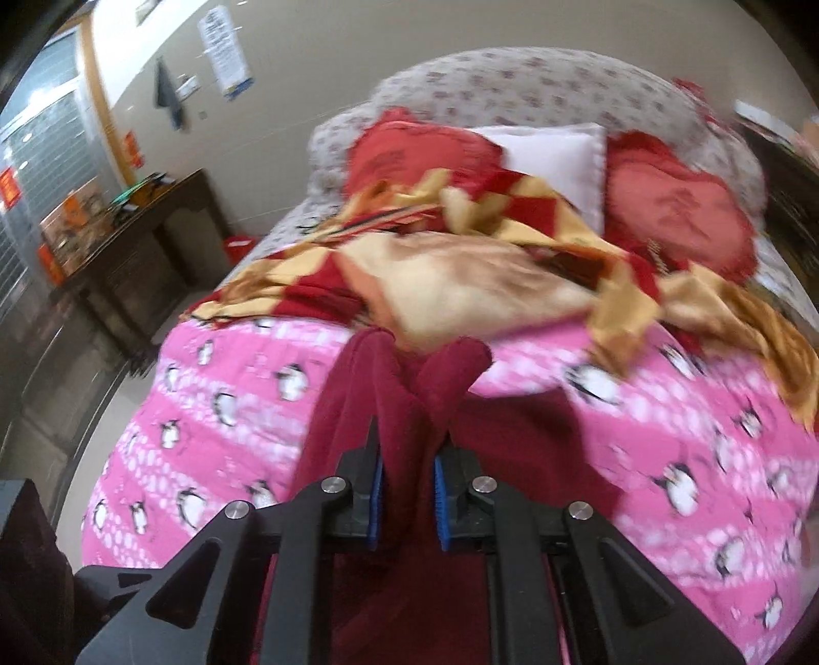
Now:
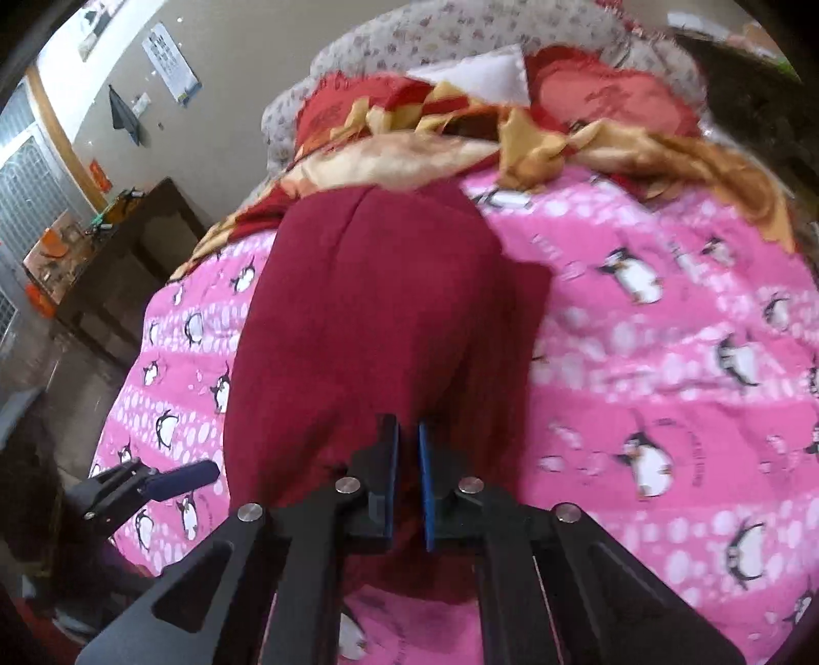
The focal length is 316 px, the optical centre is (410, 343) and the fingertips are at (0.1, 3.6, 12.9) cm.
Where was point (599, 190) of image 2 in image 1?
[674, 373]
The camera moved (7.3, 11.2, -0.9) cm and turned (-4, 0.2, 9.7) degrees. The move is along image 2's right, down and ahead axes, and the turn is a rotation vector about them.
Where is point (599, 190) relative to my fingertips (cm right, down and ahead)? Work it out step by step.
In image 1: (674, 373)
Lens distortion: too large to triangulate
Estimated depth ≈ 22.6 cm
Right of the camera ≈ 17.3 cm
Down from the camera ≈ -14.1 cm
Offset = (right, down, depth) − fingertips = (17.3, -14.1, 22.6) − (0.1, 3.6, 12.9) = (17.2, -17.7, 9.7) cm
Between the fingers? no
